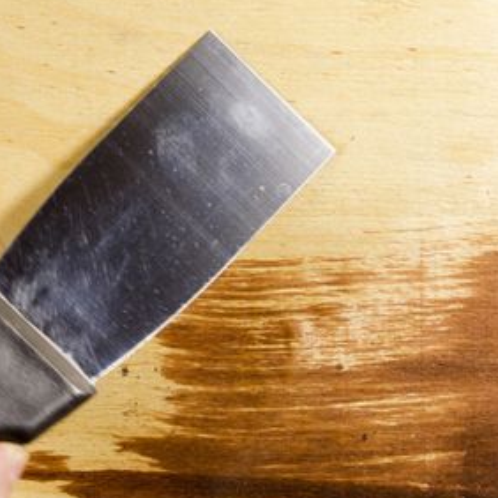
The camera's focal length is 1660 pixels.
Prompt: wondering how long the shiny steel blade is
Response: close to 9 cm

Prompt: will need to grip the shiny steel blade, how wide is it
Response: Somewhere near 5 cm.

